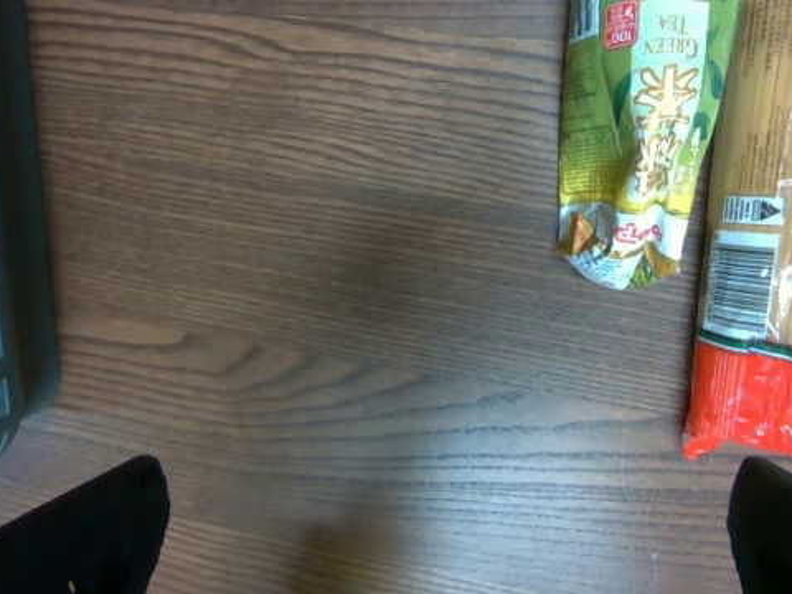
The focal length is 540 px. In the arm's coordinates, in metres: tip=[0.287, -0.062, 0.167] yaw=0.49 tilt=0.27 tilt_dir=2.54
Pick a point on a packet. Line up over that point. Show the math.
Packet: pixel (647, 51)
Spot straight below the gripper: (484, 291)
Error right in the picture ≈ 0.058 m
Error up in the picture ≈ 0.098 m
Picture right, in the arm's axes = (cos(yaw), sin(yaw)) = (cos(0.49), sin(0.49)) = (0.882, 0.471)
Picture up, in the arm's axes = (-sin(yaw), cos(yaw)) = (-0.471, 0.882)
Move = error right * picture right + error up * picture up = 0.058 * (0.882, 0.471) + 0.098 * (-0.471, 0.882) = (0.005, 0.114) m
Target = tip + move = (0.287, -0.062) + (0.005, 0.114) = (0.292, 0.052) m
Length of the move = sqrt(0.005^2 + 0.114^2) = 0.114 m
Already lined up (within 0.02 m)? 0.114 >= 0.02, so no
